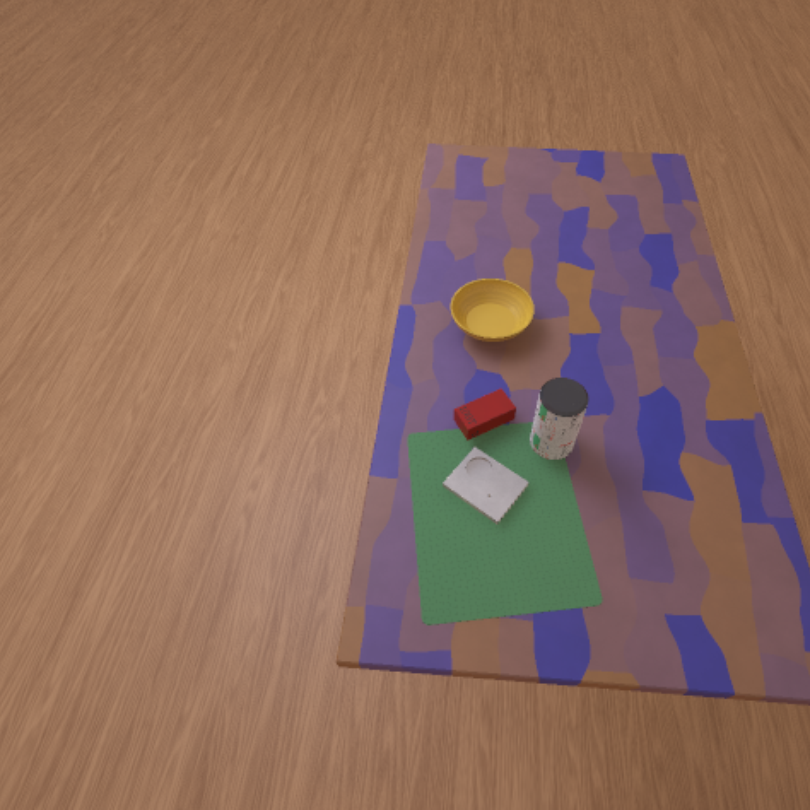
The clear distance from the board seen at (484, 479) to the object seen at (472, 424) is 18 mm.
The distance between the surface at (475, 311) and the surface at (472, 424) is 263 mm.
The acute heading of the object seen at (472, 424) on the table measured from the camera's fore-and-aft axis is 69°.
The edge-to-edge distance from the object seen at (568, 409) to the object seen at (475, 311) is 159 mm.
